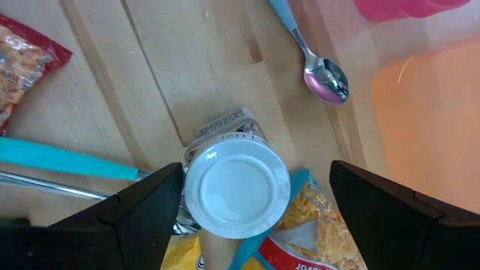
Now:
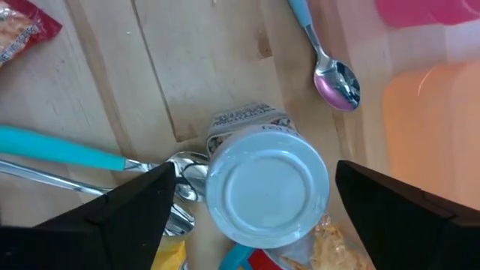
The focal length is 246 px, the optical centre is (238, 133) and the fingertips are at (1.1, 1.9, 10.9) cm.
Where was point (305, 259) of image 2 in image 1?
[311, 244]
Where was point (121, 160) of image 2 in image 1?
[133, 170]
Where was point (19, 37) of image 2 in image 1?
[37, 67]
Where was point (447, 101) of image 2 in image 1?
[426, 88]
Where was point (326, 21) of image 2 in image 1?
[310, 23]
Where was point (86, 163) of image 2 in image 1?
[104, 175]
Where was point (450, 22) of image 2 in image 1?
[419, 15]
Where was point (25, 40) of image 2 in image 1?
[41, 69]
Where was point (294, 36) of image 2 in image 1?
[282, 39]
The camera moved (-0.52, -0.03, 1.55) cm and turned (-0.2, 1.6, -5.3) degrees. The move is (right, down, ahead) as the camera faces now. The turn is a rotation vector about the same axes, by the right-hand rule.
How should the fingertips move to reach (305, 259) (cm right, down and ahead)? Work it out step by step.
Same point in image 1: (311, 244)
Lens distortion: small
With the camera's turn undone = (311, 244) rotated by (0.2, -1.6, 5.3) degrees = (293, 248)
Parallax in x = 293 − 305 = -12 px
Pixels from centre = 293 − 238 = 55 px
Depth = (focal length × move right − pixels from centre × move ahead) ÷ parallax = (246 × (-0.52) − 55 × 1.55) ÷ (-12) = (-127.92 − 85.25) ÷ (-12) = -213.17 ÷ (-12) = 17.8 cm
Right of the camera = (x − centre x) × depth ÷ focal length = (305 − 238) × 17.8 ÷ 246 = 4.8 cm
Down from the camera = (y − centre y) × depth ÷ focal length = (259 − 133) × 17.8 ÷ 246 = 9.1 cm
From the fingertips = (right, down, depth) − fingertips = (4.8, 9.1, 17.8) − (1.1, 1.9, 10.9) = (3.7, 7.2, 6.9) cm
If I closed now, would that point be between the fingertips? no
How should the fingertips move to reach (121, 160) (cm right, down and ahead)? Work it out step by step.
Same point in image 1: (133, 170)
Lens distortion: small
With the camera's turn undone = (133, 170) rotated by (0.2, -1.6, 5.3) degrees = (122, 159)
Parallax in x = 122 − 121 = 1 px, too small to triangulate
Depth ≈ 17.9 cm
Right of the camera = (x − centre x) × depth ÷ focal length = (121 − 238) × 17.9 ÷ 246 = -8.5 cm
Down from the camera = (y − centre y) × depth ÷ focal length = (160 − 133) × 17.9 ÷ 246 = 2.0 cm
From the fingertips = (right, down, depth) − fingertips = (-8.5, 2.0, 17.9) − (1.1, 1.9, 10.9) = (-9.6, 0.1, 7.0) cm
If I closed now, would that point be between the fingertips? no
